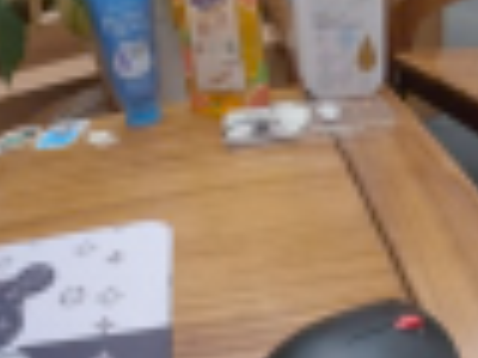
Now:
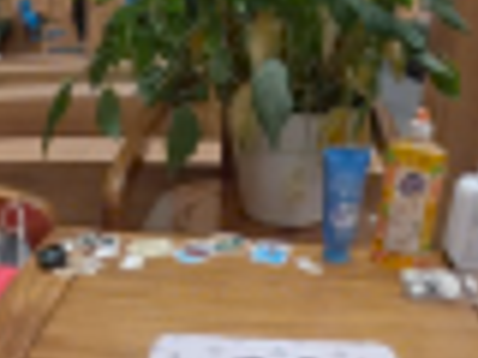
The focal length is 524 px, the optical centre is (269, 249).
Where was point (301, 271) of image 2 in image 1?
[91, 147]
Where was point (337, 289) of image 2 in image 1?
[129, 158]
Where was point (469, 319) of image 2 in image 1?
[321, 161]
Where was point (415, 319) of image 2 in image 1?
[228, 175]
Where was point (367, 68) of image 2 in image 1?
out of view
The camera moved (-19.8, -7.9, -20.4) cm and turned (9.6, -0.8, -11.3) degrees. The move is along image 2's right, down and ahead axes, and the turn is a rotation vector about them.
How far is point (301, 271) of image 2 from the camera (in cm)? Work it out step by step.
Match in image 1: (91, 147)
Lens distortion: too large to triangulate
Depth by eye ~ 70.6 cm
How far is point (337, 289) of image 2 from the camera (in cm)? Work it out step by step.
Match in image 1: (129, 158)
Lens distortion: too large to triangulate
Depth by eye ~ 66.6 cm
